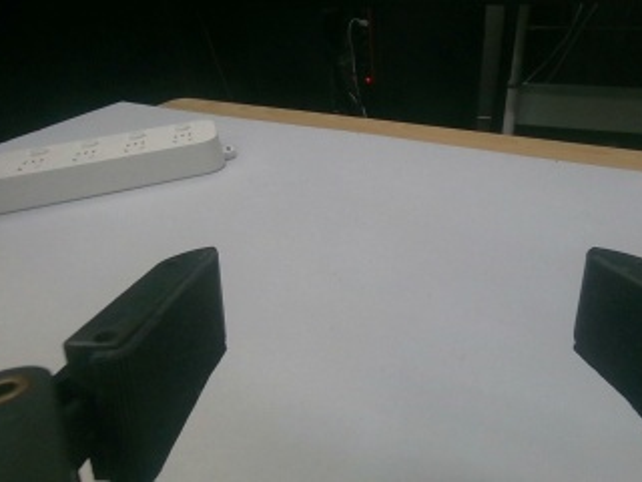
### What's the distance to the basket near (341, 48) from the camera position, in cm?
can't see any basket

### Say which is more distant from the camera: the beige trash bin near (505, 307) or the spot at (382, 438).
can't see any beige trash bin

### If I'm looking through this camera, how far away is the strip near (91, 159), in cm?
39.0

